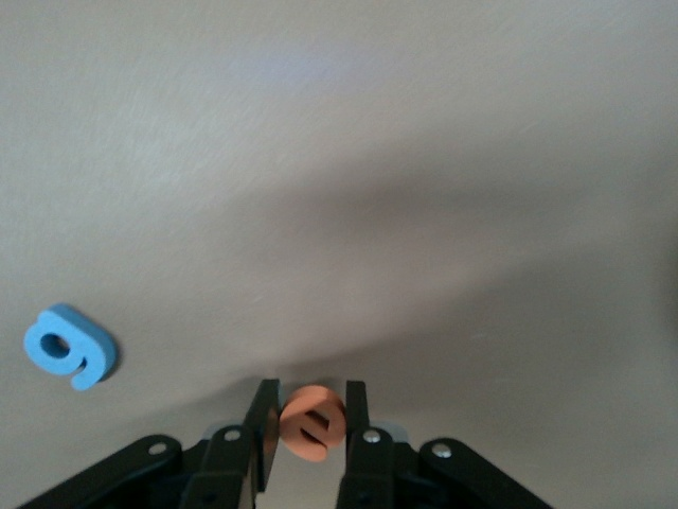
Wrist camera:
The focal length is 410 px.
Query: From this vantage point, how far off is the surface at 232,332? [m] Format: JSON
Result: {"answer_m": 0.168}
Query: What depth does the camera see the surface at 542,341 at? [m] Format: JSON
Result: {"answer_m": 0.171}
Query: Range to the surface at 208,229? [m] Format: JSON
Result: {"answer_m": 0.159}
